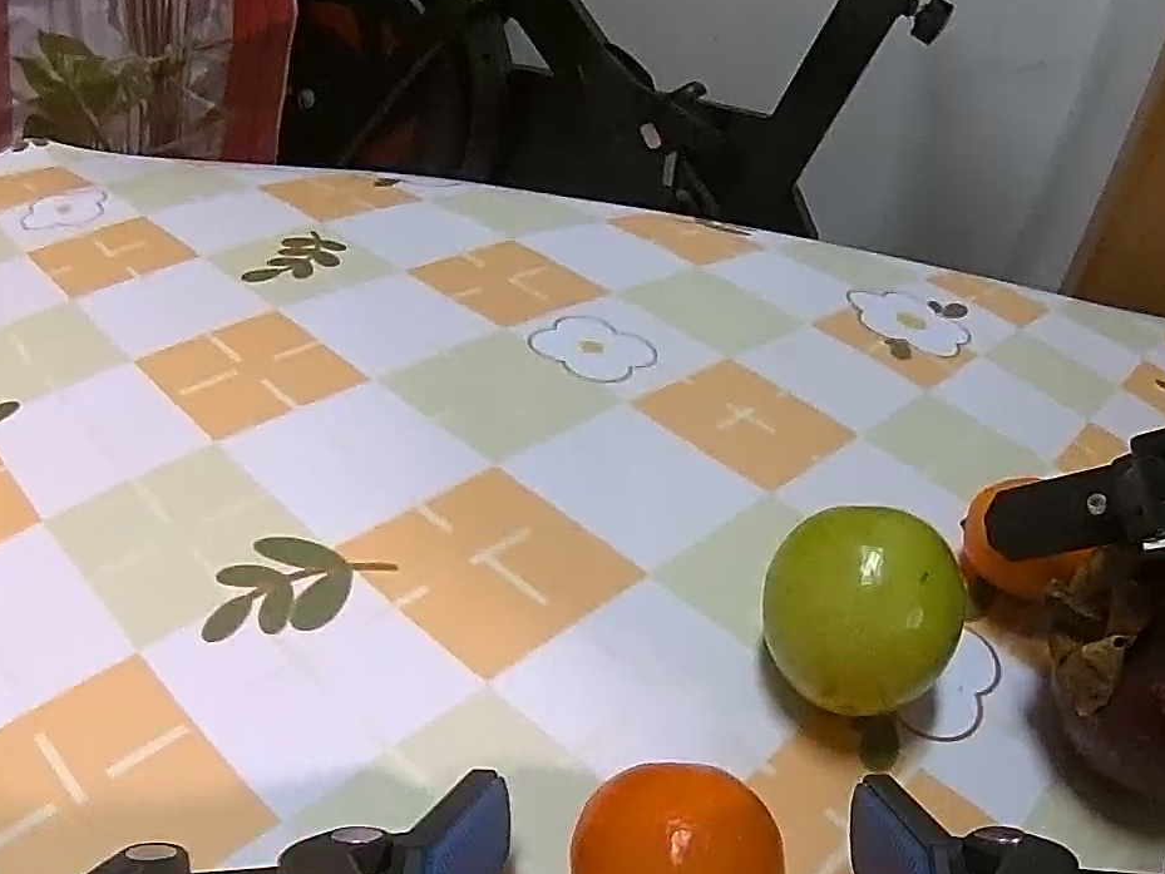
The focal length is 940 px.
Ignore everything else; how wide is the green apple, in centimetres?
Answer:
About 4.5 centimeters.
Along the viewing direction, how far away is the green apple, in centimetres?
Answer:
About 19.4 centimeters.
